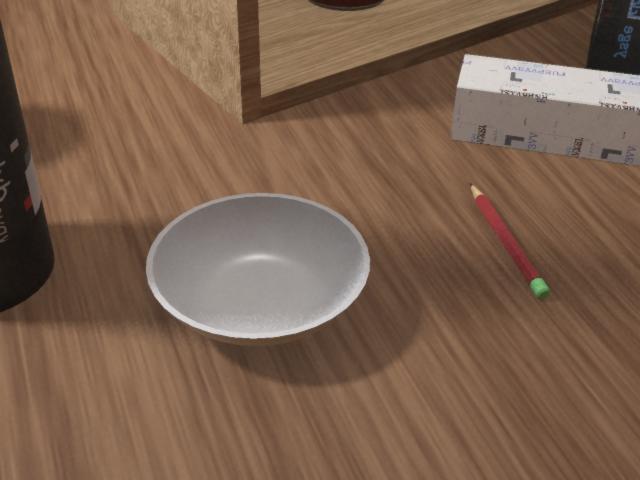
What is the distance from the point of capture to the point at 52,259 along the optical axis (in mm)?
460

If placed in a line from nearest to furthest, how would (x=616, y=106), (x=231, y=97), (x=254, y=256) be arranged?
(x=254, y=256), (x=616, y=106), (x=231, y=97)

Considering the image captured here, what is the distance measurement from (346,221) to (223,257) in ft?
0.221

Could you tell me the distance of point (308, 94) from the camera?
59.5 cm

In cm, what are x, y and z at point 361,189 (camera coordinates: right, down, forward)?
(2.5, -3.0, 52.0)

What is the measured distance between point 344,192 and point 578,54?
0.254 metres

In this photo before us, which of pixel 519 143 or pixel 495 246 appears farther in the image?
pixel 519 143

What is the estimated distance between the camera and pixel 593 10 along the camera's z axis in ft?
2.361

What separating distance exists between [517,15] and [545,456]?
40.9 centimetres

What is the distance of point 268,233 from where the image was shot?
0.468 m

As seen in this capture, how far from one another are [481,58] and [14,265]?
12.48 inches

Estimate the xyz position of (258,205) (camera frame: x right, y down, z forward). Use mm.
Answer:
(-33, -18, 467)

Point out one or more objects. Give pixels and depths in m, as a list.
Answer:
- bowl (258, 268): 0.457 m

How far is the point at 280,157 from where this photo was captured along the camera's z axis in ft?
1.789

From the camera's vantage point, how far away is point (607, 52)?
589 millimetres

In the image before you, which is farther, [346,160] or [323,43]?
[323,43]

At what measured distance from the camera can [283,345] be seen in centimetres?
42.0

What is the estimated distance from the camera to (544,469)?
1.205ft
